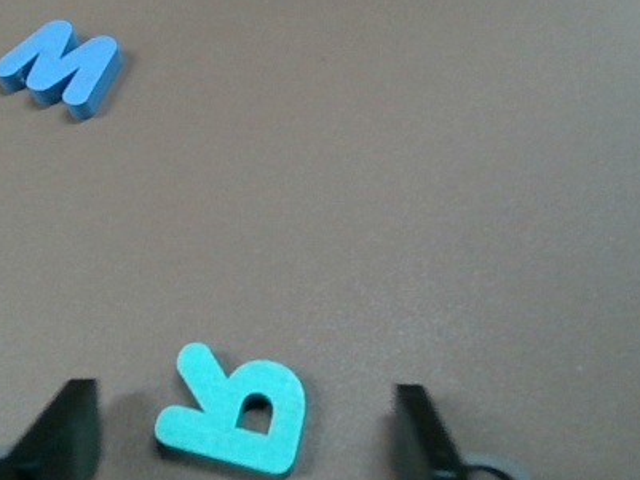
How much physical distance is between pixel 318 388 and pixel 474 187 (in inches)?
3.08

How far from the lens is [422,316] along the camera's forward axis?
17.1 centimetres

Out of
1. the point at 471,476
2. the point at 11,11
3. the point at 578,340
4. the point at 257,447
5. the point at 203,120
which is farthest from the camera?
the point at 11,11

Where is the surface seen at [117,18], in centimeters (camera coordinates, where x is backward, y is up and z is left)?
(-22.1, 8.3, 7.6)

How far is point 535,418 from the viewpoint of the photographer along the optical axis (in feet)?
0.522

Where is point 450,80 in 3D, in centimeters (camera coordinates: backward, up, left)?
(-21.2, 5.5, -4.5)

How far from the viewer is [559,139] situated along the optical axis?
7.91 inches

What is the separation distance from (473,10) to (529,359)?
0.133m

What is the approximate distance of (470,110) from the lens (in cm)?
20.5

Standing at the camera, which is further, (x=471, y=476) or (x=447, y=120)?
(x=447, y=120)

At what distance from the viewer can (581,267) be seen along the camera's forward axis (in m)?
0.180

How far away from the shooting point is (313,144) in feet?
0.645

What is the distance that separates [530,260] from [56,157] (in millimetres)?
147

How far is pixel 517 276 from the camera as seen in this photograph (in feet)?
0.582

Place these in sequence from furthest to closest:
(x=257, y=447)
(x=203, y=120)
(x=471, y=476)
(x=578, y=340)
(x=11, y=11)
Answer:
(x=11, y=11) → (x=203, y=120) → (x=578, y=340) → (x=257, y=447) → (x=471, y=476)

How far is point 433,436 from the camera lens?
133mm

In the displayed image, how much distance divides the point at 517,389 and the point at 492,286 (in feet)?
0.094

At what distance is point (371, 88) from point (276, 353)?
97 millimetres

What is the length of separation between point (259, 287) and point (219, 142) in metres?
0.052

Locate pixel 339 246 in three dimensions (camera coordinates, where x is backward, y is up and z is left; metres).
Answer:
(-0.180, -0.002, -0.005)

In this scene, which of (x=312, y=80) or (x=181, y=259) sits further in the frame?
(x=312, y=80)

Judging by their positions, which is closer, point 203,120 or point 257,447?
point 257,447

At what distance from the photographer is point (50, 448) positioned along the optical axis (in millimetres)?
125
